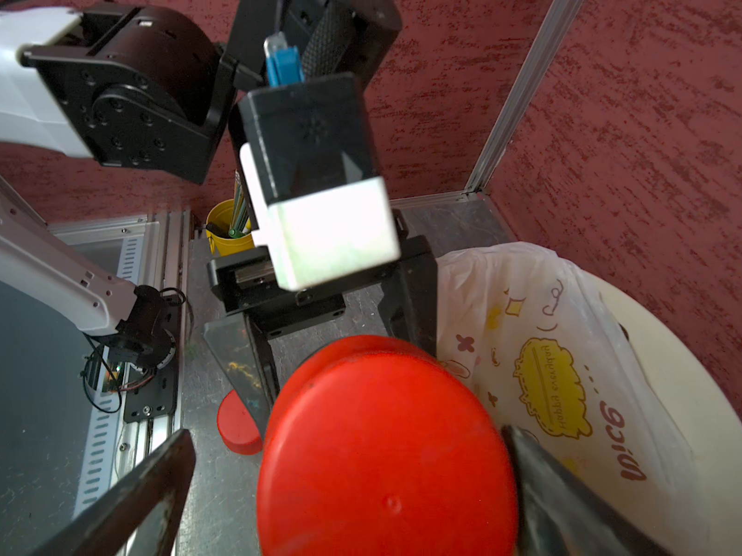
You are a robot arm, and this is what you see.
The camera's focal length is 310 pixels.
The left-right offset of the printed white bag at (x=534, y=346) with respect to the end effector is 8 inches to the right.
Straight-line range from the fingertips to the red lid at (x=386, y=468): 1 inch.
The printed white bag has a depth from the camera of 13 inches.
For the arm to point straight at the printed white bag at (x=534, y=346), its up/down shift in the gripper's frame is 5 inches down.
